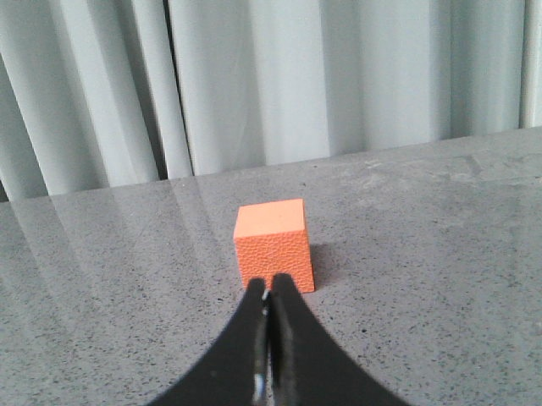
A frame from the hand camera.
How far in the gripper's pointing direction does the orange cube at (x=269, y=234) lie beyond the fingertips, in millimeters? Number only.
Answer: 198
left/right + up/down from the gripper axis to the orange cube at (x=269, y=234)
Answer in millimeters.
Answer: 3 left, 75 down
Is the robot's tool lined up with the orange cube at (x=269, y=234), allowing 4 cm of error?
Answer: No.
